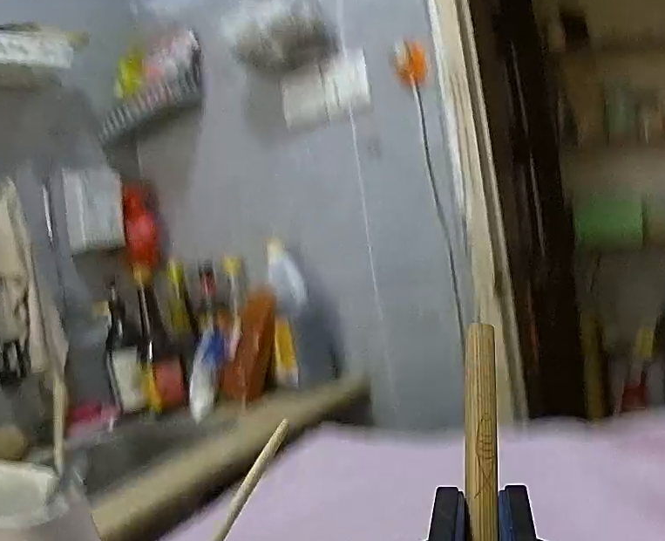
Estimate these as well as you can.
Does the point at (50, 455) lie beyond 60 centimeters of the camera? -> Yes.
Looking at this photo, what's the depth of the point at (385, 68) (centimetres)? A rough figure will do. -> 86 centimeters.
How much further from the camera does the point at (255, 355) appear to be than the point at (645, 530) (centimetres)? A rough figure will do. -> 61 centimeters.
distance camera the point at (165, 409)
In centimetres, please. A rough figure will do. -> 92 centimeters.
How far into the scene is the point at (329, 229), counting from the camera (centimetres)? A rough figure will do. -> 94 centimeters.
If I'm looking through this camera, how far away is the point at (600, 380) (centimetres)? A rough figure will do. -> 173 centimeters.
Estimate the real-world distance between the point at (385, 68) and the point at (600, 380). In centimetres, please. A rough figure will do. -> 144 centimeters.
